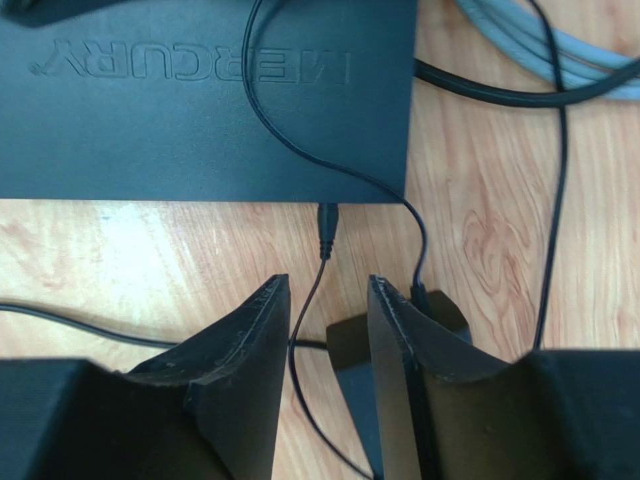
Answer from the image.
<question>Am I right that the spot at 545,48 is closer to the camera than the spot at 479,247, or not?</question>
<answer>Yes.</answer>
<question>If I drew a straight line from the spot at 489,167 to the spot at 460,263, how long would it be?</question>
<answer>Approximately 48mm.</answer>
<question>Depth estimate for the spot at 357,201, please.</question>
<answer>Approximately 167mm.</answer>
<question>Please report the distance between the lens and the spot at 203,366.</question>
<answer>Approximately 75mm.</answer>
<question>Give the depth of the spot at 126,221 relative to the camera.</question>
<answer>Approximately 189mm.</answer>
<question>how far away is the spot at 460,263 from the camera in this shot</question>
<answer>Approximately 211mm.</answer>
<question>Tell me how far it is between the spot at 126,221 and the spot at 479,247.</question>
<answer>Approximately 165mm.</answer>
